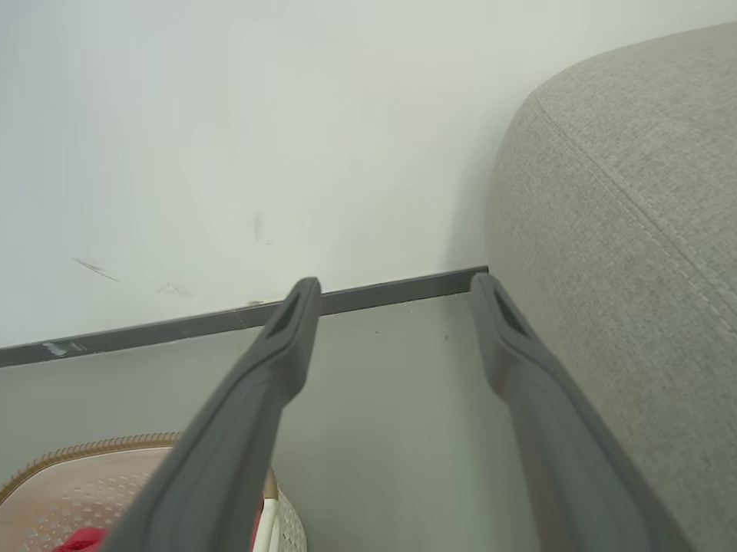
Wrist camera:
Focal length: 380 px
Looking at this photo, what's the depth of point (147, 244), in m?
0.508m.
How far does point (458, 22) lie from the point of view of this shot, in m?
0.325m.
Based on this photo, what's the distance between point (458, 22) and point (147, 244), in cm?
45.7cm.
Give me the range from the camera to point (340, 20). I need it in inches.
12.8in.
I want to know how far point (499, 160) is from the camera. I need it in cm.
32.9cm.
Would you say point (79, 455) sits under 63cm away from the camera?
Yes.
